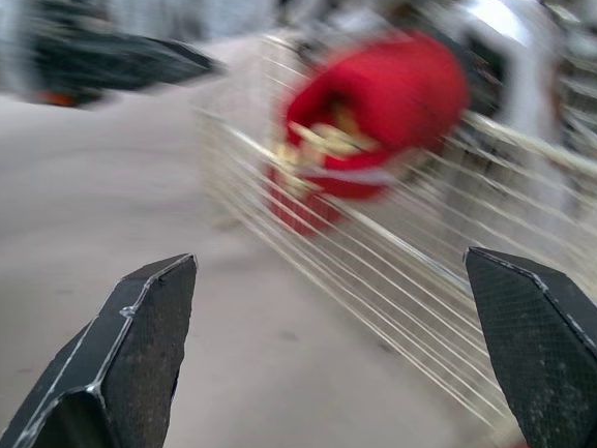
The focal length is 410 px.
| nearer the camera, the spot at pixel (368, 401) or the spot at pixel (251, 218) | the spot at pixel (368, 401) |
